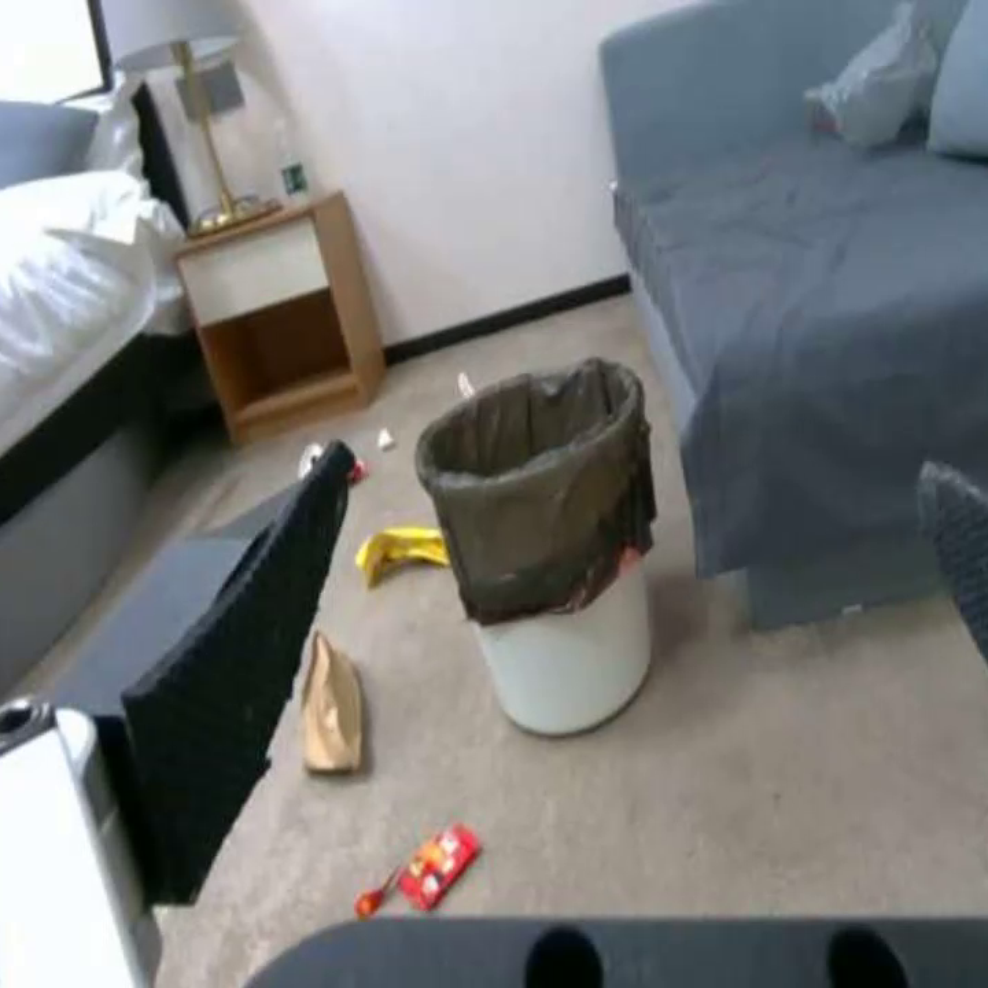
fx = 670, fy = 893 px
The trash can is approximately 20.8 centimetres in width.
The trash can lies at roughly 61.6 centimetres from the camera.
